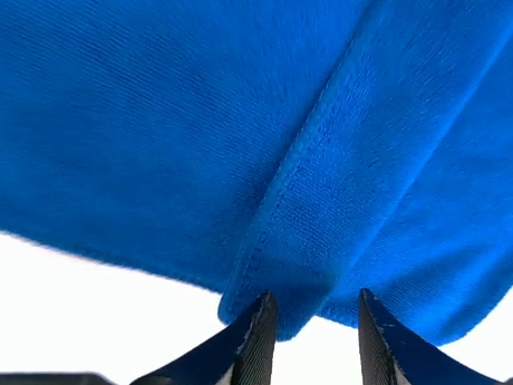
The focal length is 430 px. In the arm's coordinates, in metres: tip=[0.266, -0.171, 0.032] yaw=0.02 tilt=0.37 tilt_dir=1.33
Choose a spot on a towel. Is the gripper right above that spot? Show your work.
Towel: pixel (294, 112)
Going straight down, the gripper lands at: (313, 297)
Error right in the image ~ -0.004 m
Error up in the image ~ 0.061 m
Image right, in the arm's axes = (cos(yaw), sin(yaw)) = (cos(0.02), sin(0.02)) = (1.000, 0.020)
Image up, in the arm's axes = (-sin(yaw), cos(yaw)) = (-0.020, 1.000)
Move = error right * image right + error up * image up = -0.004 * (1.000, 0.020) + 0.061 * (-0.020, 1.000) = (-0.005, 0.061) m
Goal = tip + move = (0.266, -0.171) + (-0.005, 0.061) = (0.261, -0.110) m
Distance to move = sqrt((-0.005)**2 + 0.061**2) = 0.061 m
Lined up (within 0.02 m)? 0.061 >= 0.02, so no
